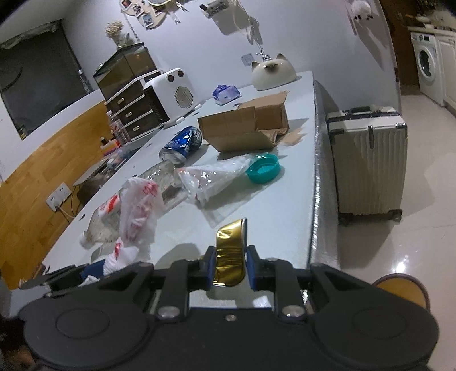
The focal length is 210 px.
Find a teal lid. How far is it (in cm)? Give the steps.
Position in the image: (263, 170)
Endpoints: (255, 183), (274, 154)
Apparent size = √((274 − 255)² + (183 − 154)²) = 35 px
Physical size ≈ 4.9 cm
Depth = focal length × physical size ÷ apparent size = 210 × 4.9 ÷ 35 = 29.4 cm
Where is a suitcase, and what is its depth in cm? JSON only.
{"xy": [370, 159], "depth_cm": 72.7}
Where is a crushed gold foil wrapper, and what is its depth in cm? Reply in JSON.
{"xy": [230, 243], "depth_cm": 13.8}
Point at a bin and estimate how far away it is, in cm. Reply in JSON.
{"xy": [404, 290], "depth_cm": 47.4}
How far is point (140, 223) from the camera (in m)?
0.20
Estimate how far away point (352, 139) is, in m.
0.70
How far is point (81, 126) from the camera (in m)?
1.05
